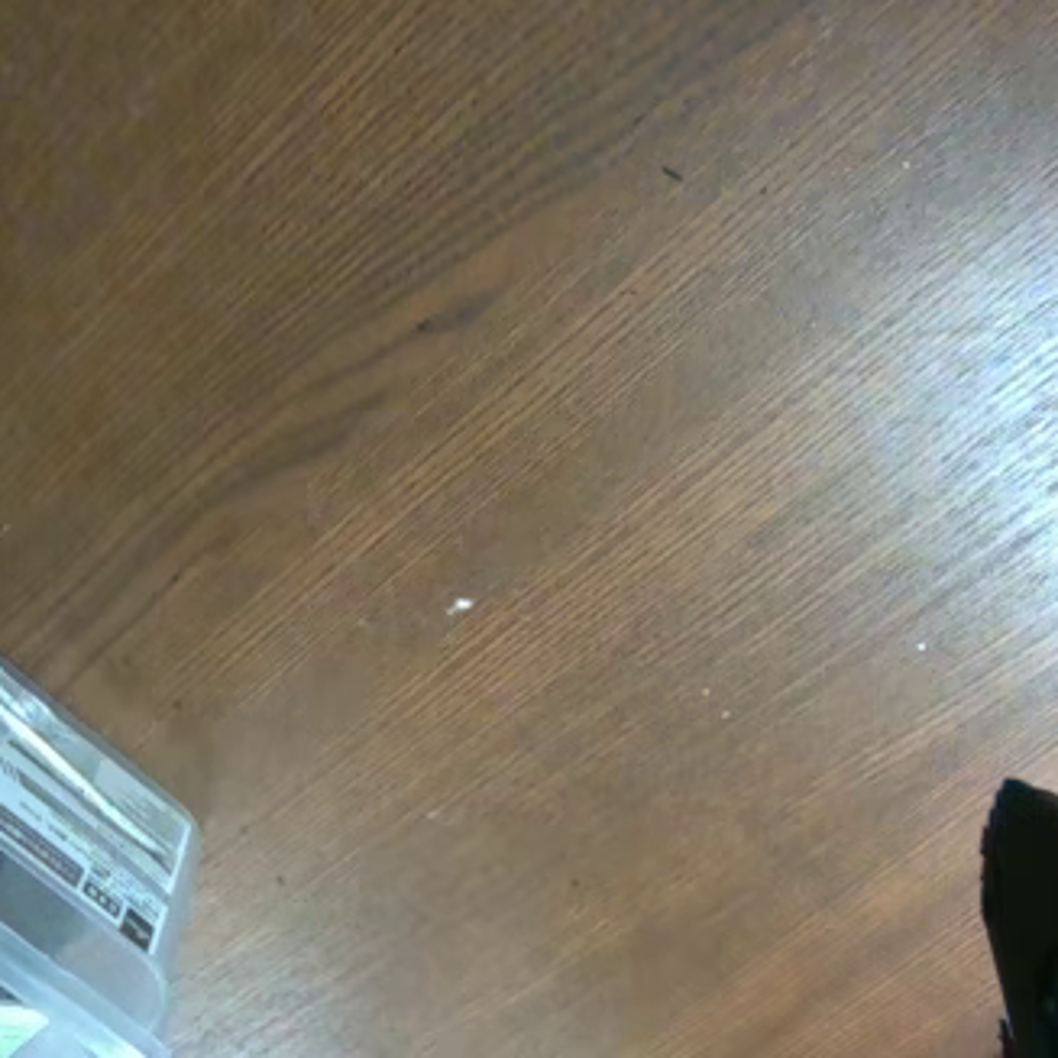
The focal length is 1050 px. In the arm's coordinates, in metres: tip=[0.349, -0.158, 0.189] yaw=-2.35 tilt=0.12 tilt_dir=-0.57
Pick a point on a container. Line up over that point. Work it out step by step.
Container: at (46, 846)
Going straight down, the gripper lands at: (425, 378)
Gap right in the picture ≈ -0.095 m
Gap up in the picture ≈ -0.111 m
Picture right, in the arm's axes = (cos(yaw), sin(yaw)) = (cos(-2.35), sin(-2.35)) = (-0.703, -0.711)
Picture up, in the arm's axes = (-sin(yaw), cos(yaw)) = (0.711, -0.703)
Move = gap right × picture right + gap up × picture up = -0.095 × (-0.703, -0.711) + (-0.111) × (0.711, -0.703) = (-0.012, 0.146) m
Goal = tip + move = (0.349, -0.158) + (-0.012, 0.146) = (0.337, -0.012) m
Distance to move = √((-0.012)² + 0.146²) = 0.146 m
Lined up already (within 0.02 m)? 0.146 ≥ 0.02, so no
